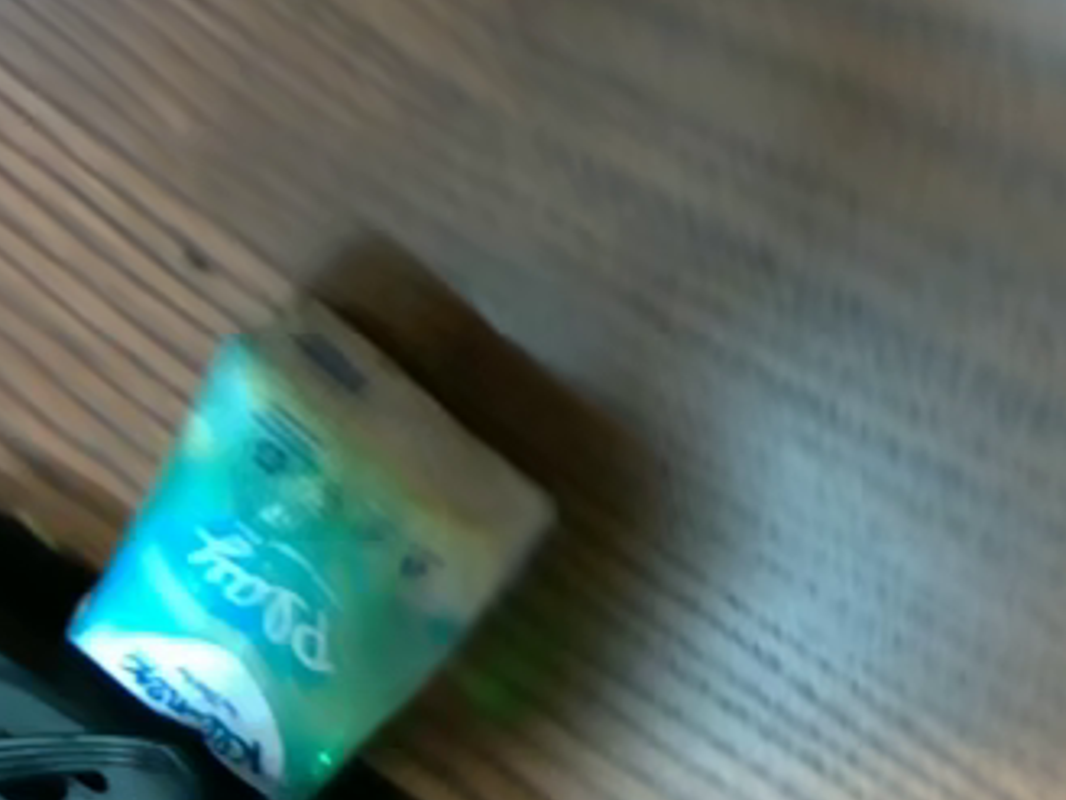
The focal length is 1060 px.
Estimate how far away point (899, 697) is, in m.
0.173
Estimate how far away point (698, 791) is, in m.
0.192
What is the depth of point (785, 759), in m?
0.184
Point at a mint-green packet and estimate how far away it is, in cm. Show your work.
Location: (335, 532)
Endpoints: (173, 455), (434, 669)
Apparent size = sqrt((434 - 173)^2 + (669 - 455)^2) = 338 px
Physical size ≈ 4.9 cm
Depth = focal length * physical size / apparent size = 1060 * 4.9 / 338 = 15.4 cm
